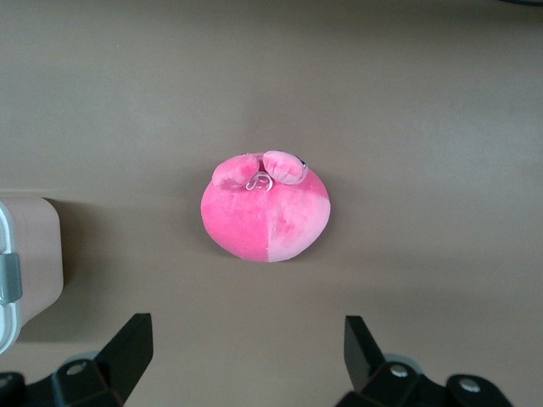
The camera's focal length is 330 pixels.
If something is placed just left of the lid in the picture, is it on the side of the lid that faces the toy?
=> no
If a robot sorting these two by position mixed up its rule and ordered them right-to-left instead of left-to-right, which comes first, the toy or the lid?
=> the toy
